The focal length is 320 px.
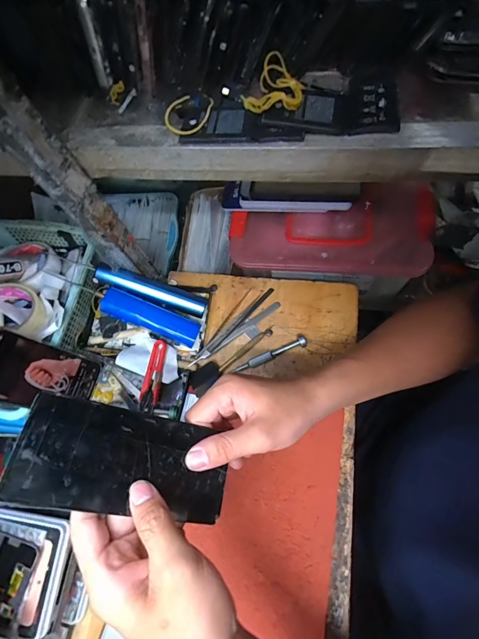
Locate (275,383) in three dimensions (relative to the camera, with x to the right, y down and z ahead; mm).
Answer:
(33, 58, 291)

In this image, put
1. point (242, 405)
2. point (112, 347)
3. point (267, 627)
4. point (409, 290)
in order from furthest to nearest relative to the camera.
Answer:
point (409, 290)
point (112, 347)
point (267, 627)
point (242, 405)

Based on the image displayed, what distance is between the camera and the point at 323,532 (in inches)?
14.00

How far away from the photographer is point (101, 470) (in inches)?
9.18

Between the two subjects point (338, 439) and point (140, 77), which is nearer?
point (140, 77)

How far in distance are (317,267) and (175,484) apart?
14.24 inches

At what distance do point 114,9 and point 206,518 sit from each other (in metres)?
0.40

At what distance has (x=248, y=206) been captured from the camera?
53.6 cm

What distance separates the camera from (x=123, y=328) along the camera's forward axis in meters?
0.46

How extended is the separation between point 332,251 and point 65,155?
0.37 meters

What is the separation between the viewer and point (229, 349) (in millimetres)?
446

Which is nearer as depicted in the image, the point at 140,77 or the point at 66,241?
the point at 140,77

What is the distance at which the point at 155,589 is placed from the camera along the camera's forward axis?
196mm

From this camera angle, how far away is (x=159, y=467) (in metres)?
0.25

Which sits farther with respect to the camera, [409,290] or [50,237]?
[409,290]

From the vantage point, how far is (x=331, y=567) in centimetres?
34.5

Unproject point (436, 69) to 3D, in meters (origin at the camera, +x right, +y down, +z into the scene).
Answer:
(0.145, -0.183, 0.236)

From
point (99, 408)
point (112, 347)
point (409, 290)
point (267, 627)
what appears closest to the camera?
point (99, 408)

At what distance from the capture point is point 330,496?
14.50 inches

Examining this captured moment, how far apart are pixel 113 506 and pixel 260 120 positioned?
0.32m

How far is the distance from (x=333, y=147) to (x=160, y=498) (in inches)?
11.69

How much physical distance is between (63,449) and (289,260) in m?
0.39

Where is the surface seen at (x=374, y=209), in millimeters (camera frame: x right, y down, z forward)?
(210, -171, 501)
